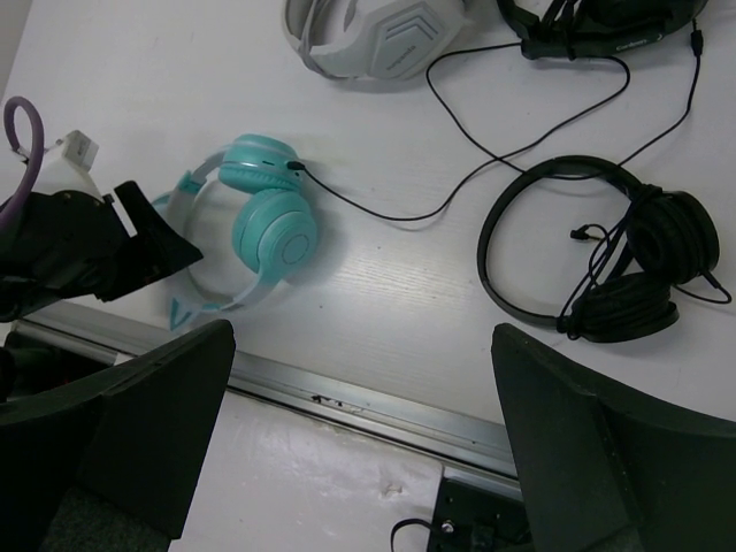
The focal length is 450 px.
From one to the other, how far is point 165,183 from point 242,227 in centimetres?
21.2

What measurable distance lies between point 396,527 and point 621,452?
388 mm

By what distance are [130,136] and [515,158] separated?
501mm

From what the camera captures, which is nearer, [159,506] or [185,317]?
[159,506]

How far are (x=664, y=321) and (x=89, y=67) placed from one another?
2.578 feet

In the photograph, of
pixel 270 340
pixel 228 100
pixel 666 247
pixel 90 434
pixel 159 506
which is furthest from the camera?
pixel 228 100

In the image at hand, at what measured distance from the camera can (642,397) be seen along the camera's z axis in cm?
8.5

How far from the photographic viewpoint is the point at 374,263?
1.487 ft

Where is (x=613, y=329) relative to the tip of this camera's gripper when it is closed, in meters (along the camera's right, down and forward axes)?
(0.177, 0.022, 0.177)

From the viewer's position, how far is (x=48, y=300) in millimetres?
359

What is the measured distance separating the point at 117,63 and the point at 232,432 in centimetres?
53.7

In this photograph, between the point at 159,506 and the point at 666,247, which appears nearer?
the point at 159,506

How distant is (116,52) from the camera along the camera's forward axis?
637 mm

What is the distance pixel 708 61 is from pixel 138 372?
48.1 cm

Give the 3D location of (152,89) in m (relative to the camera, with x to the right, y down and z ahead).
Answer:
(-0.304, -0.247, 0.601)

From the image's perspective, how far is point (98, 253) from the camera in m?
0.38

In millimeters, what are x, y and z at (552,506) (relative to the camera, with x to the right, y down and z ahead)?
(38, 51, 98)

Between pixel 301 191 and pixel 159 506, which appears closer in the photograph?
pixel 159 506

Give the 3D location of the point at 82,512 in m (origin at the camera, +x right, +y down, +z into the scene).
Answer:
(-0.050, 0.040, 0.075)

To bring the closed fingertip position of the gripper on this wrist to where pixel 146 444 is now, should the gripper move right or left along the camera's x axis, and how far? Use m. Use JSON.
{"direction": "left", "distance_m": 0.043}

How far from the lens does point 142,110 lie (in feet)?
1.97

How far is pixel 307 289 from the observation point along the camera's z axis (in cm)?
47.4

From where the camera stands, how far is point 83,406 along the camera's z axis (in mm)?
77

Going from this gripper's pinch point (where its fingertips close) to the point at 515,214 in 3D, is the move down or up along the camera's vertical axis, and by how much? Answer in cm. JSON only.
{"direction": "up", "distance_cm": 7.2}

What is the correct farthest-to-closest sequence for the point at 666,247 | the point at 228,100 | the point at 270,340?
the point at 228,100
the point at 270,340
the point at 666,247

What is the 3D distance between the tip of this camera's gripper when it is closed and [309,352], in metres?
0.33

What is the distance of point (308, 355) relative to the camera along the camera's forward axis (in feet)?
1.52
